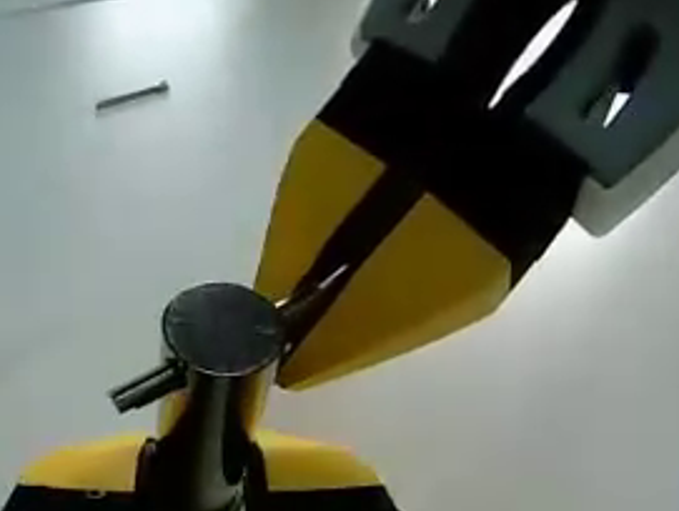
> Quick one: pixel column 331, row 301 or pixel column 625, row 384, which is farther out from the camera?
(A) pixel column 331, row 301
(B) pixel column 625, row 384
(B)
> Checking: how far is pixel column 101, row 181 from pixel column 429, row 224?
(A) 11.5 cm
(B) 16.4 cm
(C) 23.2 cm
(B)
> depth from camera for pixel column 154, row 73
(A) 30.7 cm
(B) 16.2 cm
(C) 109.5 cm
(D) 58.0 cm
(A)
> I'd like the distance from the camera to pixel column 429, row 224.
(A) 9.4 cm
(B) 20.3 cm
(C) 94.2 cm
(D) 43.7 cm
(A)
> distance pixel column 154, row 73 and pixel column 467, row 18
(A) 10.3 cm
(B) 16.3 cm
(C) 25.9 cm
(C)
